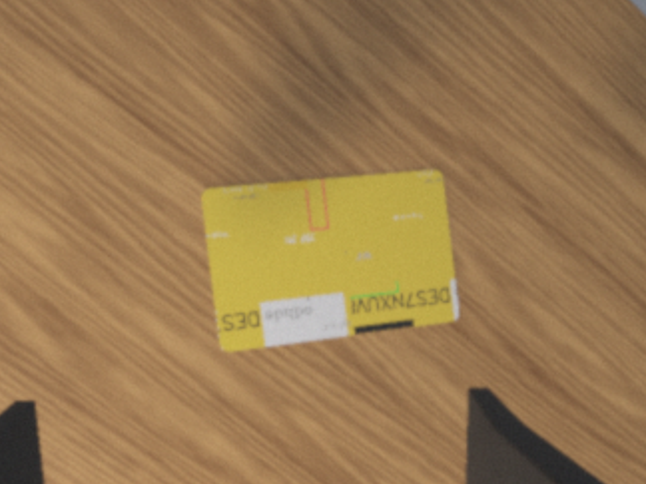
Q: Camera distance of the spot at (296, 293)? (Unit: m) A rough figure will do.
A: 0.27
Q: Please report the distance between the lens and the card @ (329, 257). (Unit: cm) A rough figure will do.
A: 27
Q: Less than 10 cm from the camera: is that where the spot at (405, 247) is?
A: nope
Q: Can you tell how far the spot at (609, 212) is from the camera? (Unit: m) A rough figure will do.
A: 0.30
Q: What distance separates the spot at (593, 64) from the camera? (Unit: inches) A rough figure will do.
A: 12
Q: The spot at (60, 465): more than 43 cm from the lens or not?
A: nope
